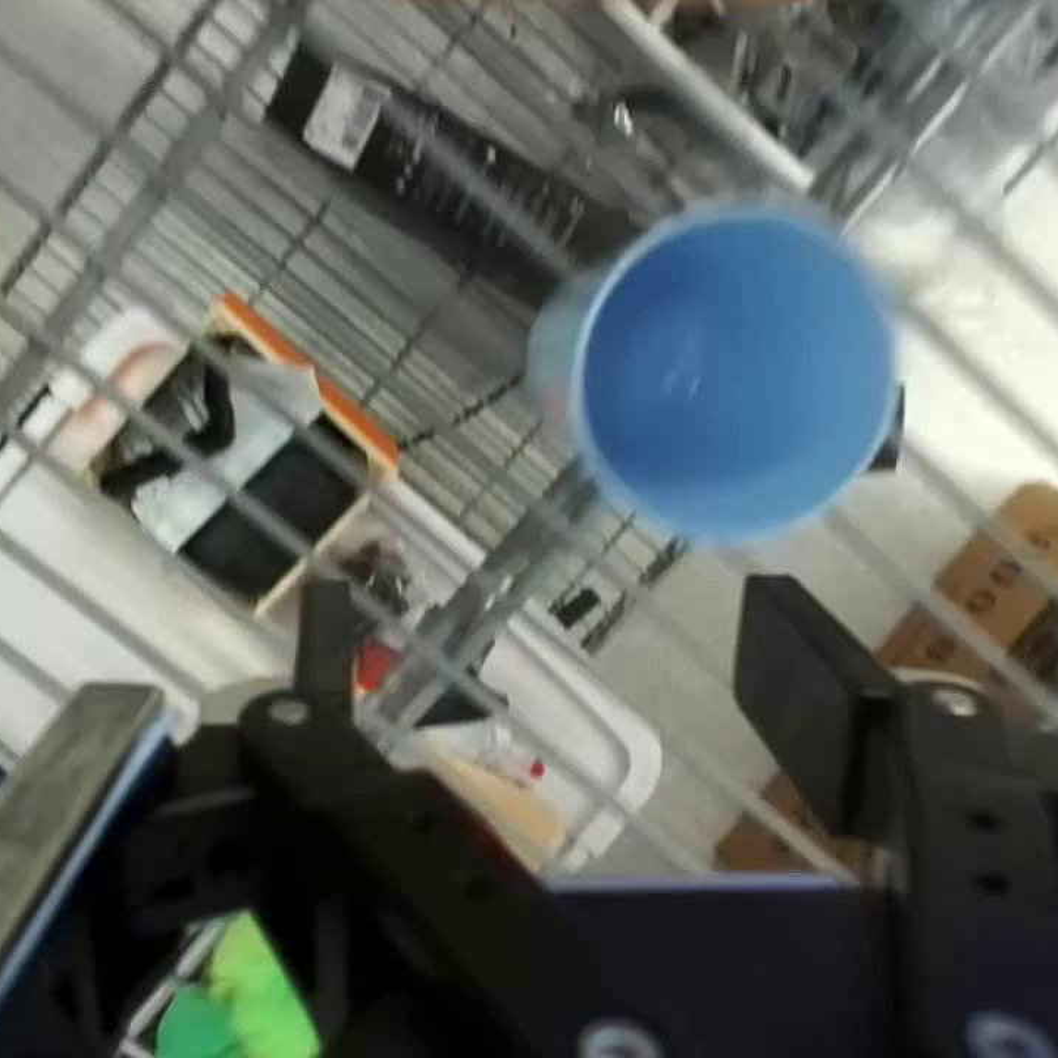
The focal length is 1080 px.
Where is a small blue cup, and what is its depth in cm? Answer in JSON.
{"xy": [739, 382], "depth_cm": 18.7}
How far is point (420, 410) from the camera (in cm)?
88.3
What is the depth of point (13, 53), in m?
0.839
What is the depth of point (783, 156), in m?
0.624
